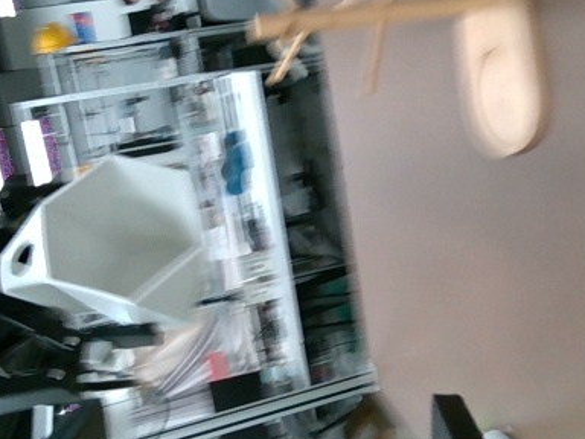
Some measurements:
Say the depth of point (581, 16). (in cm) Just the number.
54.4
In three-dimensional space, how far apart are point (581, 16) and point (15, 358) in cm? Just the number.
54.9
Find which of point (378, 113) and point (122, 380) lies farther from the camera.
point (378, 113)
